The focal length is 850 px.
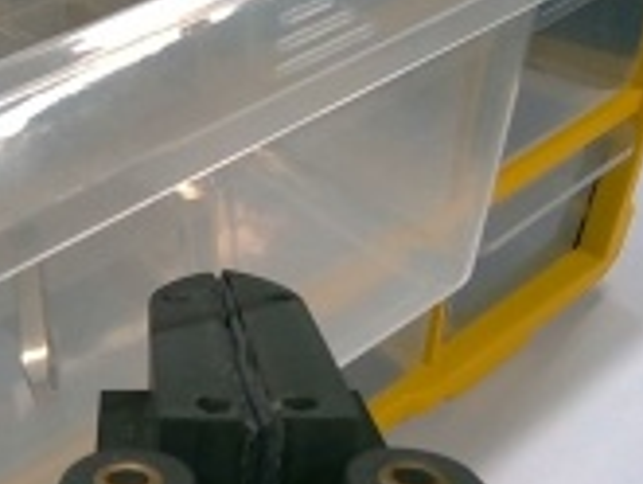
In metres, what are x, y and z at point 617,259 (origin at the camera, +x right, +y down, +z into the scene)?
(0.156, 0.011, 0.509)

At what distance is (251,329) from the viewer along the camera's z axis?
10.1 centimetres

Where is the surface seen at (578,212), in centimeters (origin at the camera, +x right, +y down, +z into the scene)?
(12.2, -1.3, 45.5)

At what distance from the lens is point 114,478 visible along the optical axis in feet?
0.237

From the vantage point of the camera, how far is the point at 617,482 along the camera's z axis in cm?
39.5

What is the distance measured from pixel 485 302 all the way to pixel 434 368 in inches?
1.77

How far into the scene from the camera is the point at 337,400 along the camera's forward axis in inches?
3.39

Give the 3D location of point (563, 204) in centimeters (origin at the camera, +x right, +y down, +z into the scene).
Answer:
(11.0, -1.7, 43.7)

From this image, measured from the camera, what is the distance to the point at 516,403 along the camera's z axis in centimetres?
42.5

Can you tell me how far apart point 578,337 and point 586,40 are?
161 mm

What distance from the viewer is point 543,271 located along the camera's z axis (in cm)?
46.0

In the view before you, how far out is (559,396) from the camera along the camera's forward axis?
431 millimetres

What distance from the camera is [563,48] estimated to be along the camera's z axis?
0.354 meters

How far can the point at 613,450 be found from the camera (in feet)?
1.337
